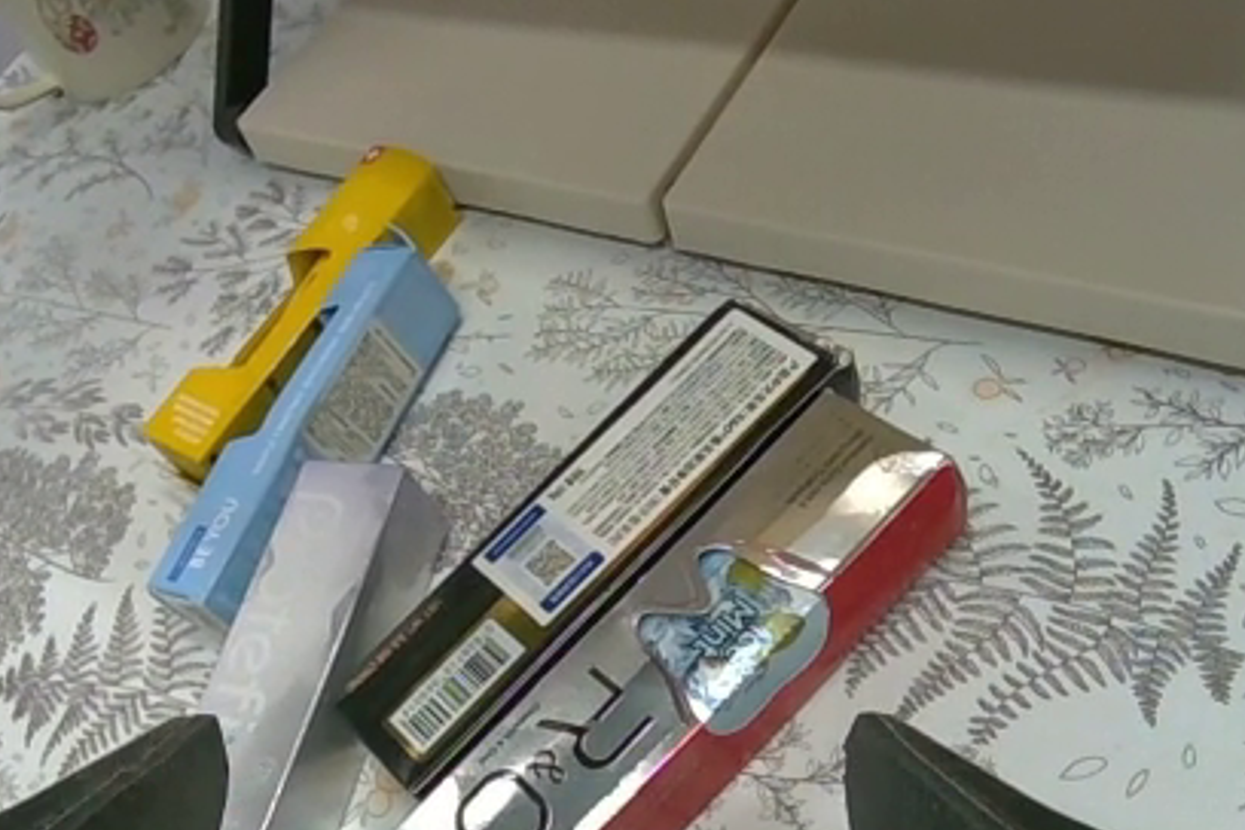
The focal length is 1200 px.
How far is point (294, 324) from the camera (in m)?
0.470
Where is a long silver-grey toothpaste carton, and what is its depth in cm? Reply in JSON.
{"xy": [352, 544], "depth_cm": 39.7}
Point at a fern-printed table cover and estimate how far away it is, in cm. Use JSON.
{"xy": [1216, 624], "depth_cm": 32.9}
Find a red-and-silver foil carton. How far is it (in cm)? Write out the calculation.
Pixel: (678, 685)
Edges: (616, 608), (761, 744)
Size in the image = sqrt((761 - 616)**2 + (744 - 608)**2) = 199 px
Real size ~ 5.7 cm
Distance = focal length * real size / size in the image = 1200 * 5.7 / 199 = 34.4 cm
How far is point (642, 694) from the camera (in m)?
0.332
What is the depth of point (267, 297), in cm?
53.6
